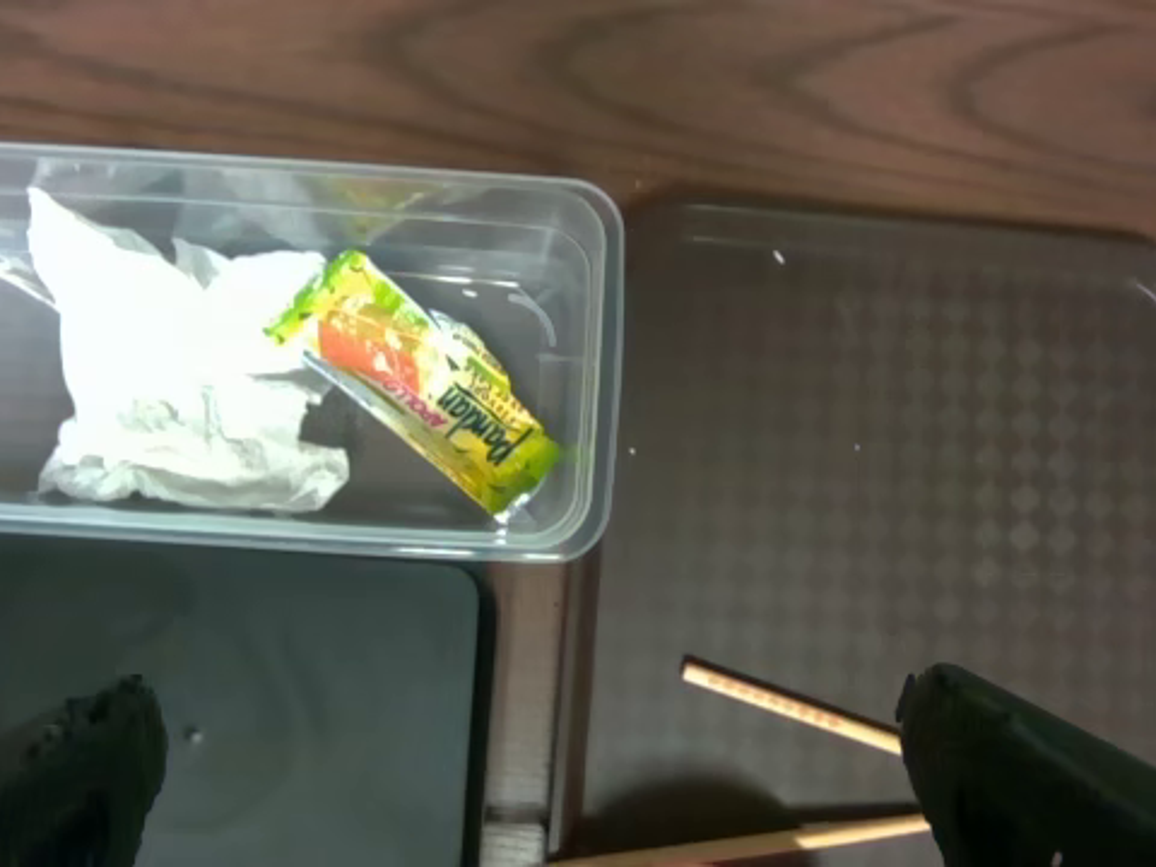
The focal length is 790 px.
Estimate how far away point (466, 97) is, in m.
0.386
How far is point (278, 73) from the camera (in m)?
0.387
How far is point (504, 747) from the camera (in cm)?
35.0
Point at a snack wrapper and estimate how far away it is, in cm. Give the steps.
Location: (415, 364)
Edge pixels: (309, 285), (545, 472)
Size in the image = √((545 - 309)² + (472 - 285)²) = 301 px
Actual size ≈ 13.1 cm
Depth = focal length × actual size / size in the image = 790 × 13.1 / 301 = 34.4 cm
